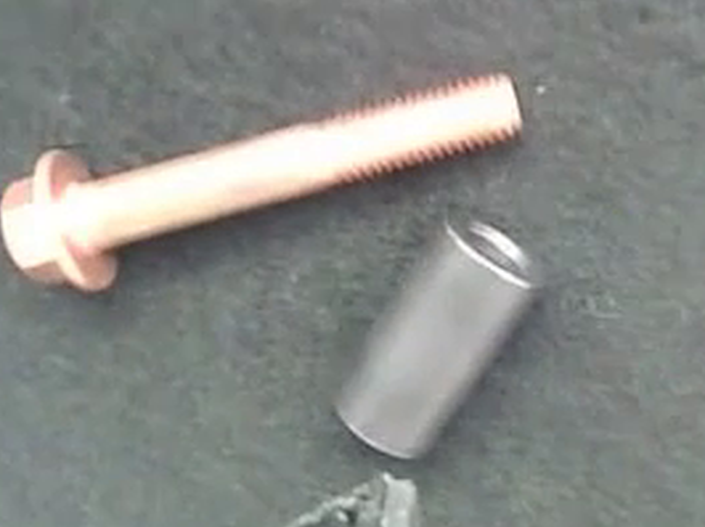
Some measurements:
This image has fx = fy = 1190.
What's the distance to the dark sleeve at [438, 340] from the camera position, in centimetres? About 16.9cm from the camera.
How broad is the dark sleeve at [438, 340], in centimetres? roughly 1.6cm
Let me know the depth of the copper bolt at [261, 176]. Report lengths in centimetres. It's 16.7cm away.
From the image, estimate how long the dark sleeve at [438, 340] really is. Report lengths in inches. around 1.5in
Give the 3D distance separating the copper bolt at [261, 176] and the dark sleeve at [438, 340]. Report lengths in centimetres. 3.4cm or so.
